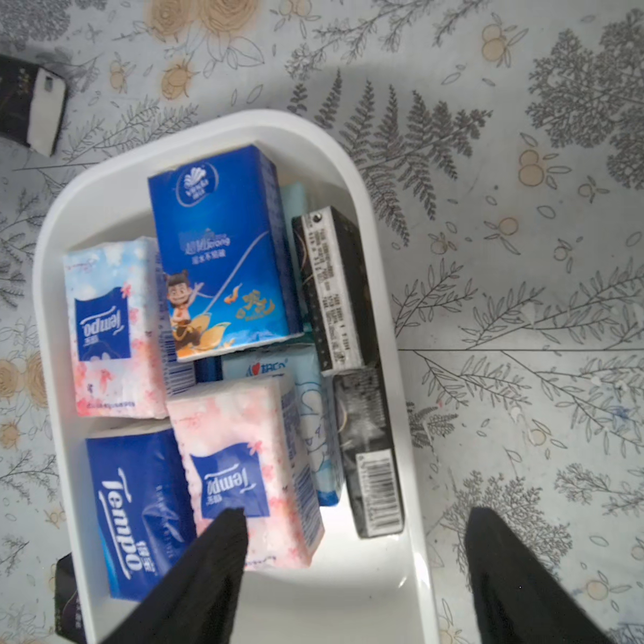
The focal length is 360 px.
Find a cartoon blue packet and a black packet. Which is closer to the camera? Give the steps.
Cartoon blue packet: at (216, 199), depth ≈ 14.5 cm
Black packet: at (12, 97), depth ≈ 22.2 cm
Comparison: 14.5 < 22.2
Closer to the camera: cartoon blue packet
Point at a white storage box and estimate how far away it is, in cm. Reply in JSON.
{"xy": [363, 593], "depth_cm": 20.2}
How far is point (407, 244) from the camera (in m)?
0.188
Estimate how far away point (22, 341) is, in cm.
25.8
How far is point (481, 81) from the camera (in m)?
0.175
